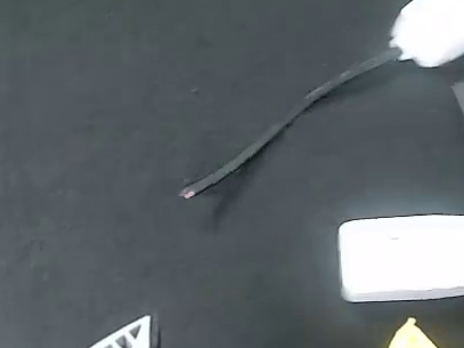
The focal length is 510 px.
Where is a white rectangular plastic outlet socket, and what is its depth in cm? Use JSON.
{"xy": [412, 259], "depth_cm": 17.9}
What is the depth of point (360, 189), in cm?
21.3
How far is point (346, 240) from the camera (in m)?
0.191
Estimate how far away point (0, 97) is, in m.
0.239
